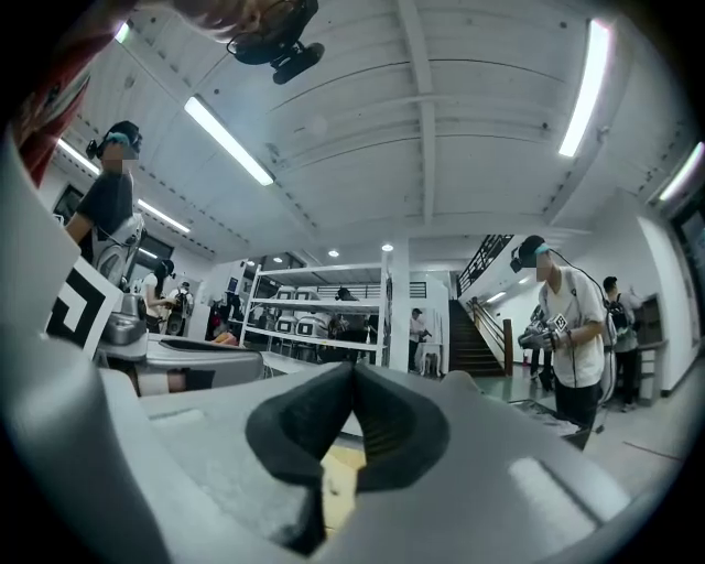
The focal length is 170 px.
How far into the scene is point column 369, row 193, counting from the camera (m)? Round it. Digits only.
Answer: 2.2
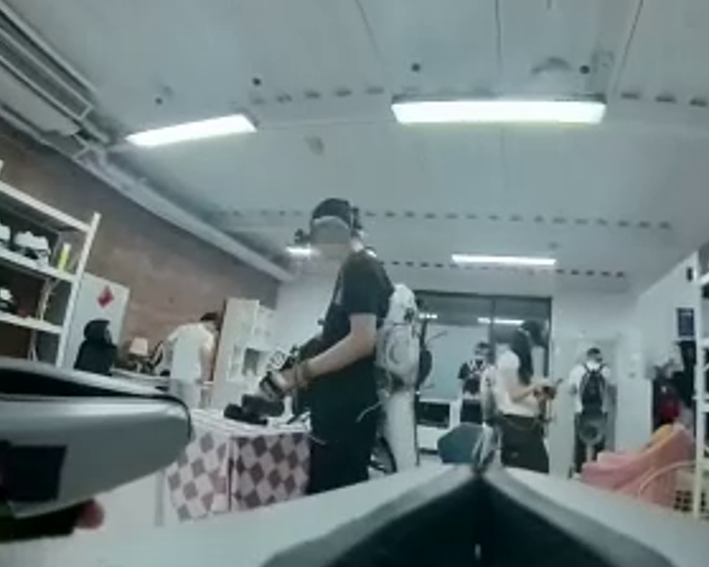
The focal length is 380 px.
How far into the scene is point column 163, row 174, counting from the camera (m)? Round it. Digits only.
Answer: 4.6
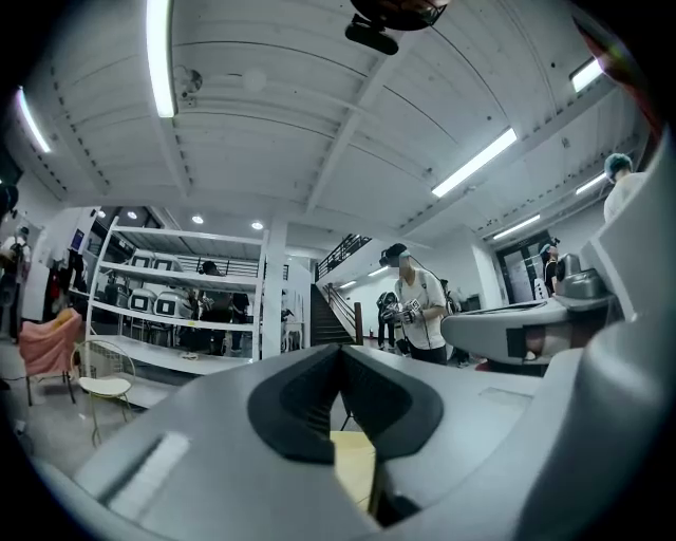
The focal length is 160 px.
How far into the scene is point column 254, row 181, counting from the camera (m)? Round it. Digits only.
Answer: 2.0
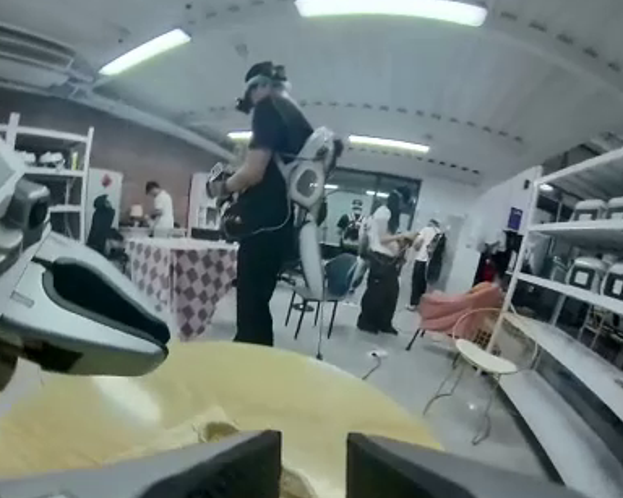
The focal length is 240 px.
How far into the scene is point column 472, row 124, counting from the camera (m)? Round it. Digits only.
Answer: 3.1
